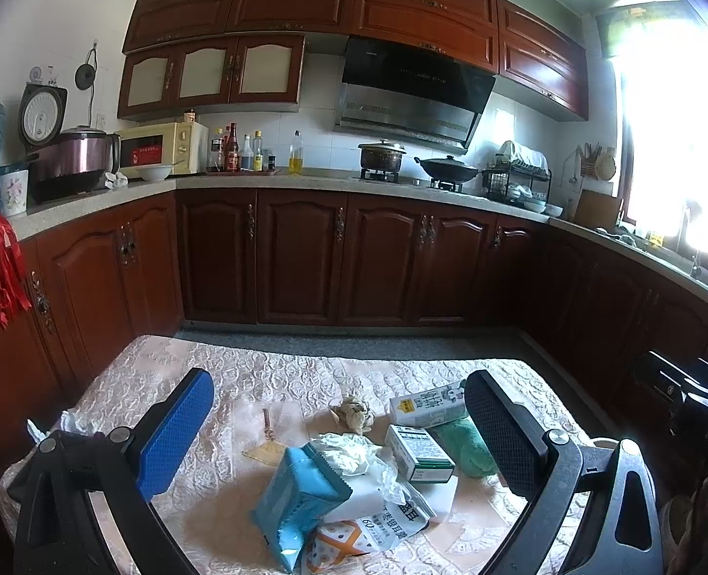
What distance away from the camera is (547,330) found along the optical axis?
4.893 ft

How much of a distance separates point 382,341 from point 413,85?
145.4cm

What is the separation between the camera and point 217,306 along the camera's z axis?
137.4 centimetres

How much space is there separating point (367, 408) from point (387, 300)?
45.32 inches

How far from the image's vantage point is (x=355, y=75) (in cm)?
135.7

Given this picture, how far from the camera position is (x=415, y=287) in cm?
152.3

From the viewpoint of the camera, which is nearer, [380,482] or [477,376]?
[477,376]

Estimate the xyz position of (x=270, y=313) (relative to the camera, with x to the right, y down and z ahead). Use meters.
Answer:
(-0.408, 0.127, 1.439)

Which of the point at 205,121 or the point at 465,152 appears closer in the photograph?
the point at 205,121

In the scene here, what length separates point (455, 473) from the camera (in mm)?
322

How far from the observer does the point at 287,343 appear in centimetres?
143.0

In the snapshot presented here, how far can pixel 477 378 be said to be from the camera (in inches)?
4.08

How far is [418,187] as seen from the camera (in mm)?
1351

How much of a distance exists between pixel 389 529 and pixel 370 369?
326 millimetres

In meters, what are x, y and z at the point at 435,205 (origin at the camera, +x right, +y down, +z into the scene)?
(0.390, -0.388, 1.371)

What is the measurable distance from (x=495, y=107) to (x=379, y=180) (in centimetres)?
117.5

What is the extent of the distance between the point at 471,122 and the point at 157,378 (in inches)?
80.51

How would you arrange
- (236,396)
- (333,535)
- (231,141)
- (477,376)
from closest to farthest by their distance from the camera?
(477,376), (333,535), (236,396), (231,141)

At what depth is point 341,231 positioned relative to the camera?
1.339 meters

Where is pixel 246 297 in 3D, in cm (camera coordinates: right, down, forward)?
(-50.9, 4.4, 138.2)

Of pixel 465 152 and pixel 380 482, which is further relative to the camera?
pixel 465 152

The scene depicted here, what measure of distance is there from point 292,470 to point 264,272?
1215 millimetres

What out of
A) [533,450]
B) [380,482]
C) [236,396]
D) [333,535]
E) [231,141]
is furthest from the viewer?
[231,141]
